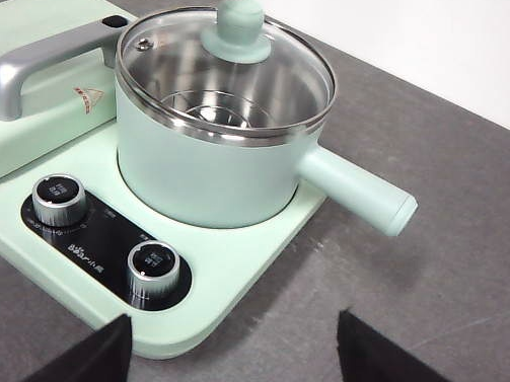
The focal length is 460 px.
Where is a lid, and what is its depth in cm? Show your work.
Location: (222, 75)
Edges: (117, 72), (333, 72)
Size in pixels = 333 - 117 = 216 px
Real size ≈ 16.0 cm
Depth = focal length × real size / size in pixels = 460 × 16.0 / 216 = 34.1 cm
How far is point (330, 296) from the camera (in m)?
0.392
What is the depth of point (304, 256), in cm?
41.8
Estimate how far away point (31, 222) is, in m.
0.314
